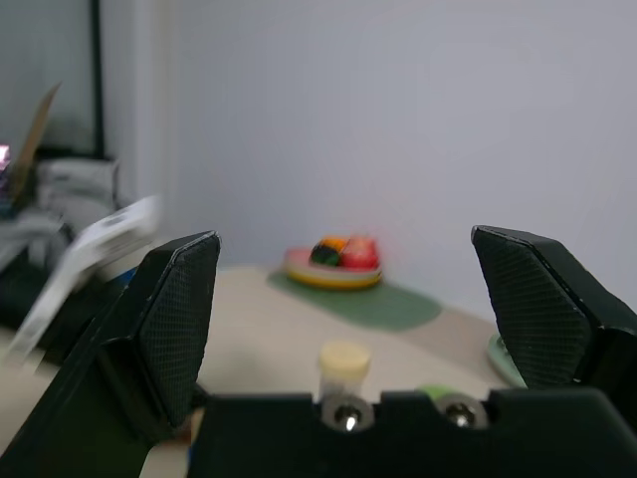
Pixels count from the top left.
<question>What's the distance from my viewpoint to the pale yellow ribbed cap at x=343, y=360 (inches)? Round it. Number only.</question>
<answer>10</answer>
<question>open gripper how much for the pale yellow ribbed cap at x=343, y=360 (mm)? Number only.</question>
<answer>32</answer>
